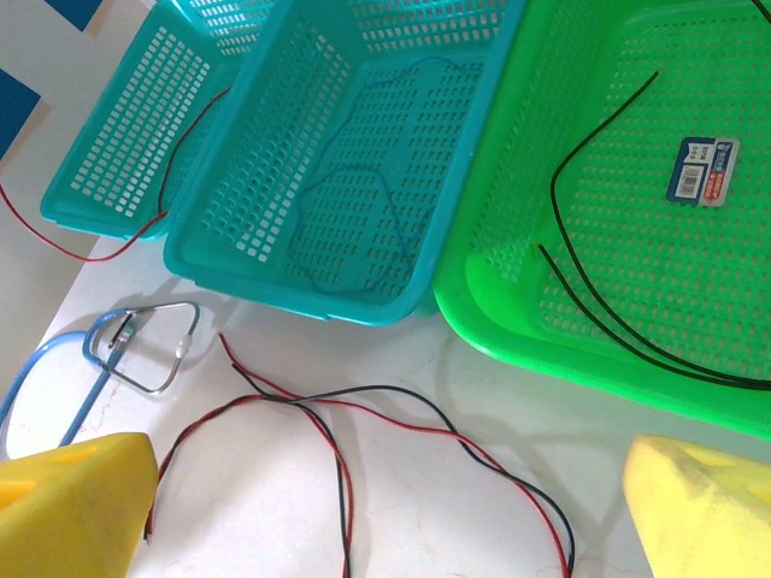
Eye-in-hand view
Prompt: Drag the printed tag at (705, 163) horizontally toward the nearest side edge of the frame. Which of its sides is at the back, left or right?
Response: Left

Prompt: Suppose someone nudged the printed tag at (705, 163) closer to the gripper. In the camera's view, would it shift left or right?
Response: Left

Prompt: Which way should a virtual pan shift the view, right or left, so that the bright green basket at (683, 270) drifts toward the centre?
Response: Right

